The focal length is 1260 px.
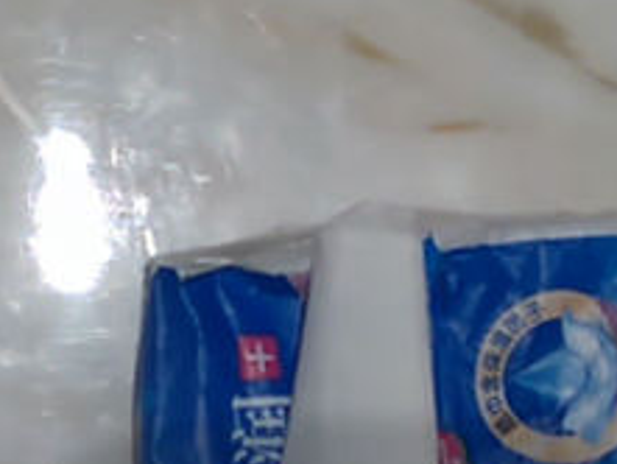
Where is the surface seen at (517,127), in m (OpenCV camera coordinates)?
(0.043, -0.021, 0.273)

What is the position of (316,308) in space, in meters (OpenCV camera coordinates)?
(0.001, 0.013, 0.222)

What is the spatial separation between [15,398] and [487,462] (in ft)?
0.31

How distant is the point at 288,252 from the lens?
227 mm

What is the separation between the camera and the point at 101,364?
0.25m

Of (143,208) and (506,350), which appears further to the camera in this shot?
(143,208)

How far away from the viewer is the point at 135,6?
26.3 cm

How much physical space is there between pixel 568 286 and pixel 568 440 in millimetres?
27

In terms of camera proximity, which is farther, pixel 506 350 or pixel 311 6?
pixel 311 6

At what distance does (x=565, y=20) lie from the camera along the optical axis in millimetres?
277

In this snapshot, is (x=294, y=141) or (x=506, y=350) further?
(x=294, y=141)

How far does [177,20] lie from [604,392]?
11.2 cm

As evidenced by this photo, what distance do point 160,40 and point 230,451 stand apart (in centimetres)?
9.0

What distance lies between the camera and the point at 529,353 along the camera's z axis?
8.86 inches

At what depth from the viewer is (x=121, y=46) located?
26.1 cm

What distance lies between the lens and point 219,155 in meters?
0.26

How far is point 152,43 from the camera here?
262mm

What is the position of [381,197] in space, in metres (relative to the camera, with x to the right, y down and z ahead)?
(0.015, -0.007, 0.267)

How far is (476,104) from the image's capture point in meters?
0.27

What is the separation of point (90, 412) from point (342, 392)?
2.40 inches

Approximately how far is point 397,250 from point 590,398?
4.2 cm
